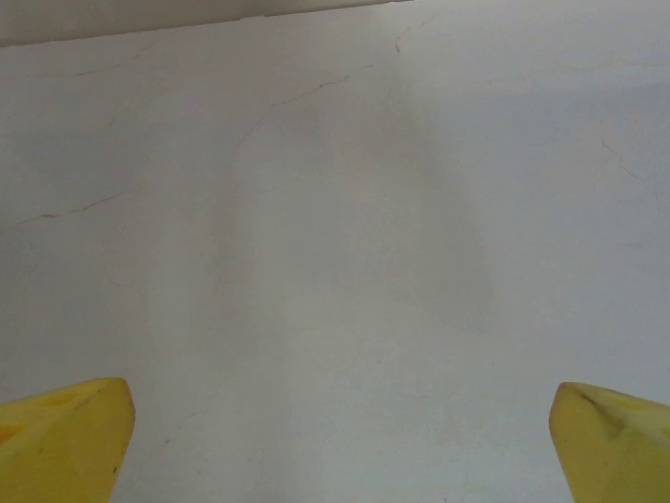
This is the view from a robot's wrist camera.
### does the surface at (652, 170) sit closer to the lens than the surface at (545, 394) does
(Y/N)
N

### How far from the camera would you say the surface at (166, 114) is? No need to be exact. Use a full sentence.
The picture puts the surface at (166, 114) at a depth of 30 cm.

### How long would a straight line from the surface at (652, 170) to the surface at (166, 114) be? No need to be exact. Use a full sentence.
The segment joining the surface at (652, 170) and the surface at (166, 114) has a length of 30 cm.

